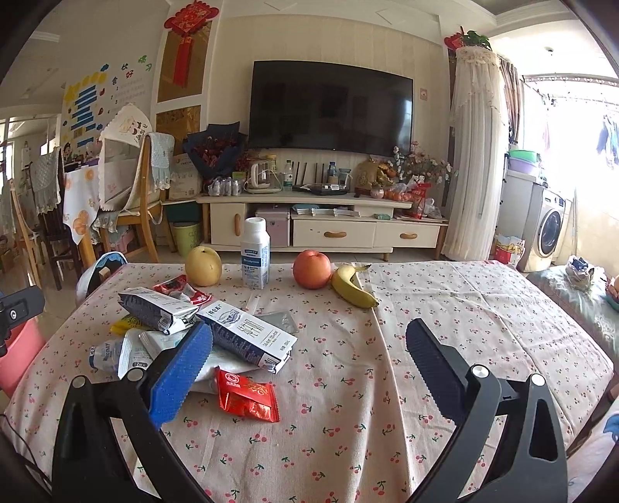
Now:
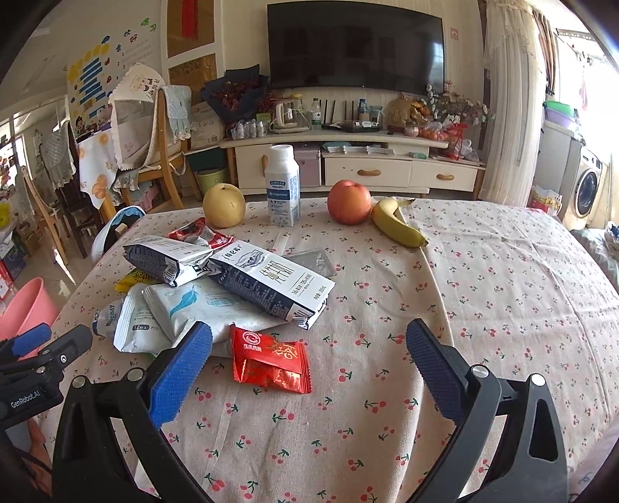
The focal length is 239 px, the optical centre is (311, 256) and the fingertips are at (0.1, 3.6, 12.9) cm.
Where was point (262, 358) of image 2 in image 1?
[241, 392]
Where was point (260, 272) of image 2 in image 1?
[237, 328]
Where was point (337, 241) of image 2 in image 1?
[300, 303]
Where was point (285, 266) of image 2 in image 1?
[257, 323]
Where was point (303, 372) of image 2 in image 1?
[272, 406]
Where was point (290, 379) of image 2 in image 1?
[262, 410]
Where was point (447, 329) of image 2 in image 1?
[390, 373]
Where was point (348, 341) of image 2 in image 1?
[308, 383]
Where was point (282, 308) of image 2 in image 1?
[255, 356]
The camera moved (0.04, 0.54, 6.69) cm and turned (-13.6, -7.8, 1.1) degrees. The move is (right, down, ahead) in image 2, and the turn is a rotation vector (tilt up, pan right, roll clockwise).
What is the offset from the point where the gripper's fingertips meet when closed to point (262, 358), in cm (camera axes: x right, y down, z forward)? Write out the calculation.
Same point in image 1: (241, 392)
Lens distortion: too large to triangulate
Estimated depth ~ 17.3 cm
Right of the camera ~ -3.8 cm
Down from the camera ~ 8.0 cm
Offset = (right, down, depth) - fingertips = (-3.8, 8.0, 17.3) - (0.1, 3.6, 12.9) = (-3.9, 4.4, 4.4) cm
If I closed now, would that point be between the fingertips? no
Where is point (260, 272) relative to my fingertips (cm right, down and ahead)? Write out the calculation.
Same point in image 1: (237, 328)
Lens distortion: too large to triangulate
Estimated depth ~ 23.9 cm
Right of the camera = (x - centre x) * depth / focal length = (260 - 311) * 23.9 / 239 = -5.1 cm
Down from the camera = (y - centre y) * depth / focal length = (272 - 256) * 23.9 / 239 = 1.6 cm
Offset = (right, down, depth) - fingertips = (-5.1, 1.6, 23.9) - (0.1, 3.6, 12.9) = (-5.2, -2.0, 11.0) cm
If I closed now, would that point be between the fingertips? no
